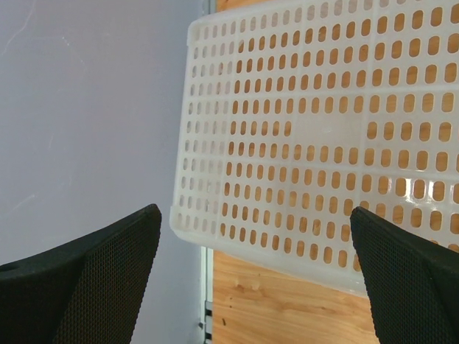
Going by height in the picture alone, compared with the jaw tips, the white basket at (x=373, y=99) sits higher.
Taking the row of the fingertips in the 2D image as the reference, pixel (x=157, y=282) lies below it.
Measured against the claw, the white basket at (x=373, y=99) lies right.
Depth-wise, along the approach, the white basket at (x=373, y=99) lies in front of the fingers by 111 mm.
